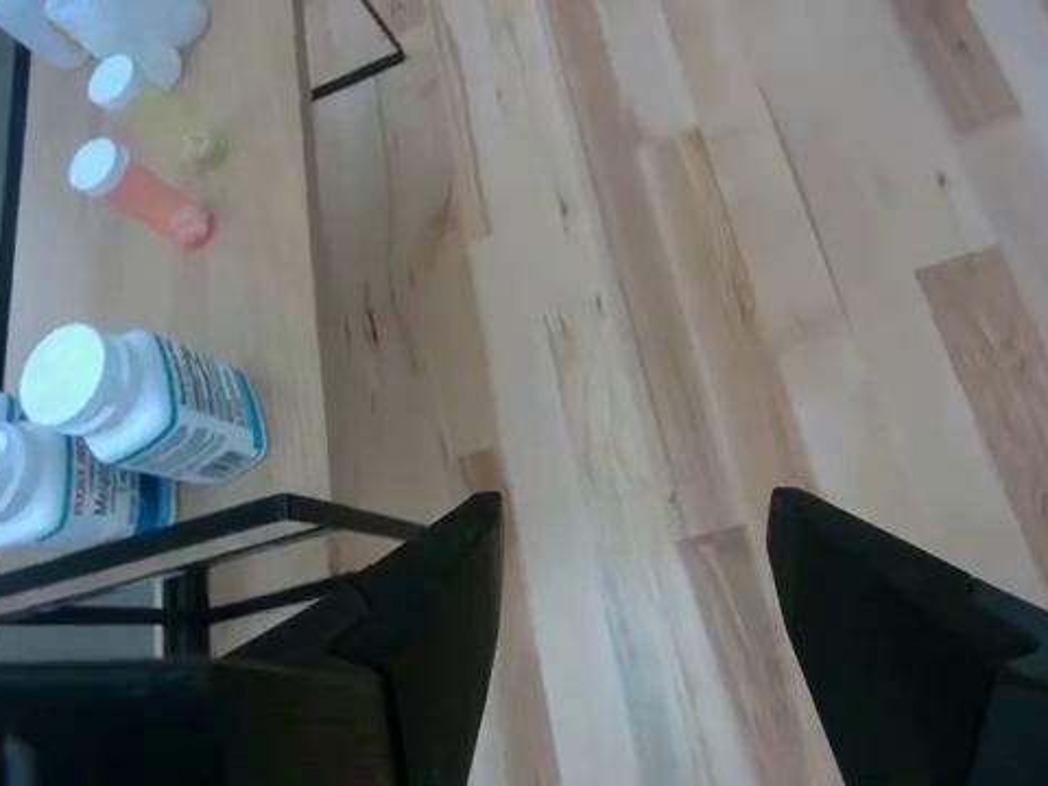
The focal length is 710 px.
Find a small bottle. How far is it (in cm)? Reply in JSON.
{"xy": [110, 175], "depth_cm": 31.5}
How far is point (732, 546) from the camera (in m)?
0.39
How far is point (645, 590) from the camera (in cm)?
39.8
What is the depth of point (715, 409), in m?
0.41
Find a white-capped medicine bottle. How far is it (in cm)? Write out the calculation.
Location: (129, 391)
Edges: (127, 468), (166, 338)
Apparent size = sqrt((166 - 127)^2 + (468 - 338)^2) = 136 px
Actual size ≈ 5.3 cm
Distance from the camera = focal length * actual size / apparent size = 710 * 5.3 / 136 = 27.7 cm
